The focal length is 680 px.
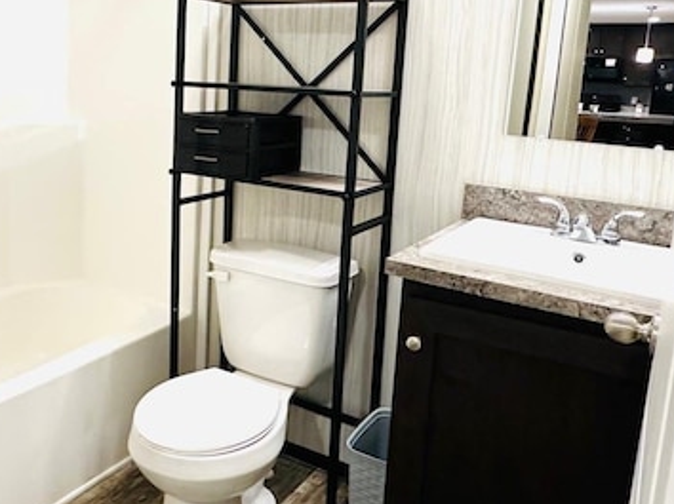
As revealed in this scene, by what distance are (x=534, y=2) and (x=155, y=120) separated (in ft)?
4.32

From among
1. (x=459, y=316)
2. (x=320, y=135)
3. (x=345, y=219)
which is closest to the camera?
(x=459, y=316)

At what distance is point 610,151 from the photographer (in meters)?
1.82

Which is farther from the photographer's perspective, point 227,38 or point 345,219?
point 227,38

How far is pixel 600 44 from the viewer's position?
1.82m

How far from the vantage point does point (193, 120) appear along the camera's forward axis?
197cm

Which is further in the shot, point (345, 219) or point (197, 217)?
point (197, 217)

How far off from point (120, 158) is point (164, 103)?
307mm

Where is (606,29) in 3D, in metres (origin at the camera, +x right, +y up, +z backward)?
(0.69, 0.58, -1.81)

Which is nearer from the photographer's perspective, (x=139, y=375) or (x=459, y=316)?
(x=459, y=316)

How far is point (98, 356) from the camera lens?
6.80 ft

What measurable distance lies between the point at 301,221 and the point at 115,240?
0.81m

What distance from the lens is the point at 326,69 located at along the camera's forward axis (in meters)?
2.07

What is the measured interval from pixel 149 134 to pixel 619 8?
5.07 feet

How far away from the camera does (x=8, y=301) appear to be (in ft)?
8.30

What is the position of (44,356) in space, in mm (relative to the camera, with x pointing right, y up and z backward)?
(-1160, -417, -2623)

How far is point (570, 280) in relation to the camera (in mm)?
1452

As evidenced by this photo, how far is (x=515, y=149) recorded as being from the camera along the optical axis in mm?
1920

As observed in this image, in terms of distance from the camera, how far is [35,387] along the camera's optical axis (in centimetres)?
186

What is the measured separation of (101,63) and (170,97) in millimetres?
369

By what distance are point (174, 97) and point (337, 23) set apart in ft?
2.02

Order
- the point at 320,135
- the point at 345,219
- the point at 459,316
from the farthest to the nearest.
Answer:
the point at 320,135 → the point at 345,219 → the point at 459,316

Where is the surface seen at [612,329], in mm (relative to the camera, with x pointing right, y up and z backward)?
(328, -90, -892)
